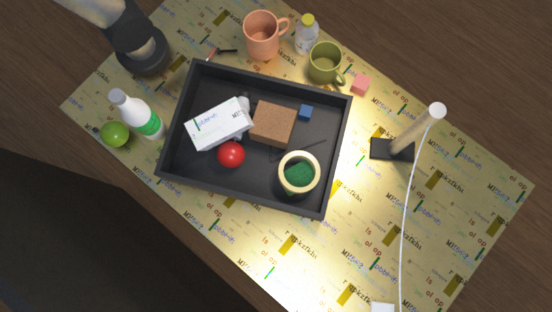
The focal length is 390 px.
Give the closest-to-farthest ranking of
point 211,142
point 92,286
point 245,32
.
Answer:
point 92,286, point 211,142, point 245,32

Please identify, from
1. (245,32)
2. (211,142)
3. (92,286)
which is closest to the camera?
(92,286)

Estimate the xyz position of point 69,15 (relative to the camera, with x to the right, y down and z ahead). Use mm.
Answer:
(-986, -672, 1864)

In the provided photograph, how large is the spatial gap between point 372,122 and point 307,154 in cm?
20.0

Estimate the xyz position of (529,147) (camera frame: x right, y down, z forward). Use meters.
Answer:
(1.090, -0.038, 1.674)

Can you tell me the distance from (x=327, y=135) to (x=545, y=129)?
126.6cm

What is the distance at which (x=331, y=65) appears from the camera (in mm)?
1013

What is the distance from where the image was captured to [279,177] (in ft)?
2.929

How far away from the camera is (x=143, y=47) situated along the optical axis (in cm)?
95.2

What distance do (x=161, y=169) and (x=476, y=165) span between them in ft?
2.480

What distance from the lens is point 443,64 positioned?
1.766 m

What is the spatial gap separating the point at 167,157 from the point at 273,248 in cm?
32.9

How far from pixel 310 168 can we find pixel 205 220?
0.921 ft

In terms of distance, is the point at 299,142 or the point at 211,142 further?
the point at 299,142

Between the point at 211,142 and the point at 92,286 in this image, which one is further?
the point at 211,142

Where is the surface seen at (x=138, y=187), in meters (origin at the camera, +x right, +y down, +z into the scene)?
(-0.592, 0.136, 1.674)

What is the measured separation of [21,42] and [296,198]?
1.667m

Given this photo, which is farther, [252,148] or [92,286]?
[252,148]

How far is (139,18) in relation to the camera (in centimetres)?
83.6

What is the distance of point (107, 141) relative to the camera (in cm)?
93.2

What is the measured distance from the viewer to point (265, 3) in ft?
3.482

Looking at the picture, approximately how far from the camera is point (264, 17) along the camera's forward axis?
0.970 meters

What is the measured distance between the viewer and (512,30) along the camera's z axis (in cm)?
179.5
